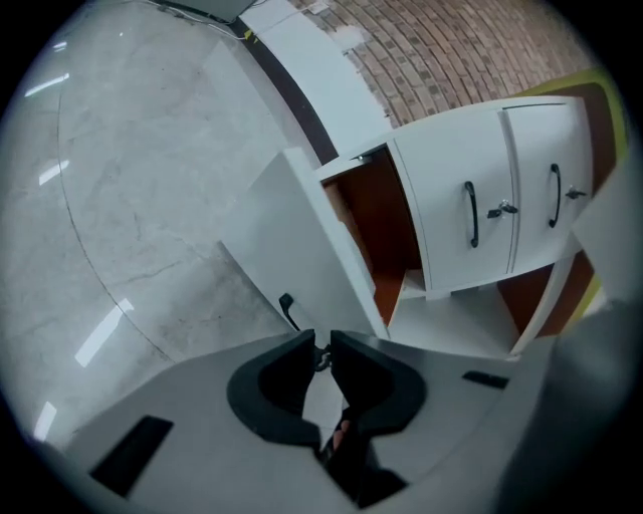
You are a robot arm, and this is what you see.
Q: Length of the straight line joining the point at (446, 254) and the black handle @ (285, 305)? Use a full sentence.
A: The direct distance between the point at (446, 254) and the black handle @ (285, 305) works out to 285 mm.
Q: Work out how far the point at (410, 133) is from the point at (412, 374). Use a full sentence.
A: The distance from the point at (410, 133) to the point at (412, 374) is 264 mm.
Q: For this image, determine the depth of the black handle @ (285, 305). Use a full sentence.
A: The scene depth at the black handle @ (285, 305) is 144 mm.
